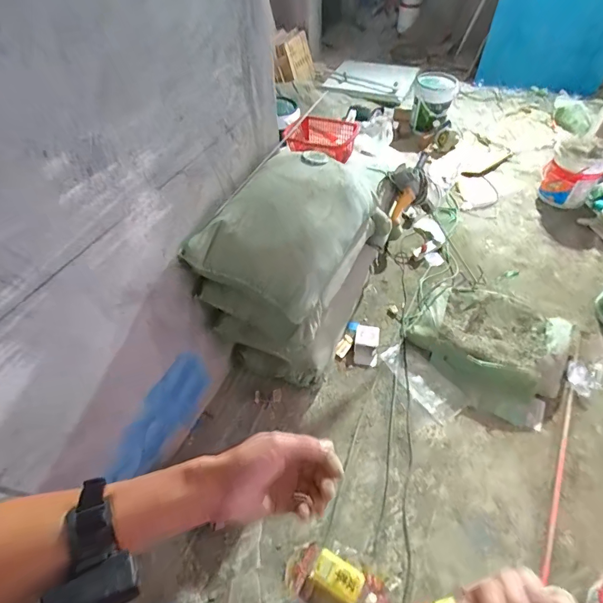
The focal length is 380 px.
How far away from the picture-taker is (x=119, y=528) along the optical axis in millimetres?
356

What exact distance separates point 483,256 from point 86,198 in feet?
6.66

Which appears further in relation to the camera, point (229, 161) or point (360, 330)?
point (360, 330)

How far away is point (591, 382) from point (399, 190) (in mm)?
1213

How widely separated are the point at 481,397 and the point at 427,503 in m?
0.48

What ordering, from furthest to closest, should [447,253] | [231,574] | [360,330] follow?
[447,253]
[360,330]
[231,574]

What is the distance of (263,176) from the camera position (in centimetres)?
125.2

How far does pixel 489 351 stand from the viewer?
5.439ft

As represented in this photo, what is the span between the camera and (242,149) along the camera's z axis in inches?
47.58

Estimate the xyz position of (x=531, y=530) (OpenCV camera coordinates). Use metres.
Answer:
(0.792, 0.790, 1.299)

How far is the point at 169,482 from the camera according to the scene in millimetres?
381

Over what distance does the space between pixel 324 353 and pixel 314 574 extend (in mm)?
712

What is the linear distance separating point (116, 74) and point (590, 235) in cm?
256.6

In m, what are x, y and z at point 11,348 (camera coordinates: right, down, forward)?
(-0.571, 0.093, 0.741)

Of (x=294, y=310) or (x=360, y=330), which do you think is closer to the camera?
(x=294, y=310)

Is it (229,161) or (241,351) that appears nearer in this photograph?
(229,161)

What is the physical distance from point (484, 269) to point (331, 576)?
165.4 cm

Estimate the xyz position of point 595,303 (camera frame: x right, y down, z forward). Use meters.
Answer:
(1.471, 0.012, 1.885)

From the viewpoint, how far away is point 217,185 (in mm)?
1155

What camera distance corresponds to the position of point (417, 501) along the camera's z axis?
4.516 feet

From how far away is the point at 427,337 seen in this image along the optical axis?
5.625 ft

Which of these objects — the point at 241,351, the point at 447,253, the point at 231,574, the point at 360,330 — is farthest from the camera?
the point at 447,253

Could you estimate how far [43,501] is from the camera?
347 mm
